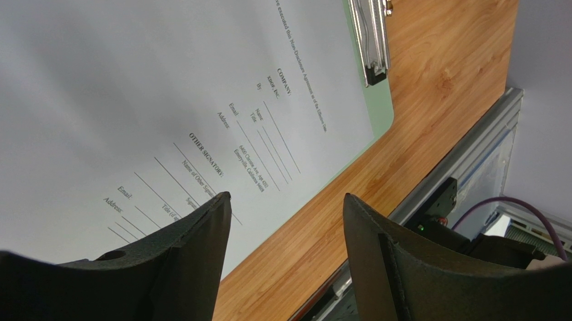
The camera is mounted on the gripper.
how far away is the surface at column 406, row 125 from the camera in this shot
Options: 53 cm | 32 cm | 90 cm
32 cm

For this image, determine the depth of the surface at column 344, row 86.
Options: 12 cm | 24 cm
24 cm

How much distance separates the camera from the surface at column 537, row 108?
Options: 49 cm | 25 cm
49 cm

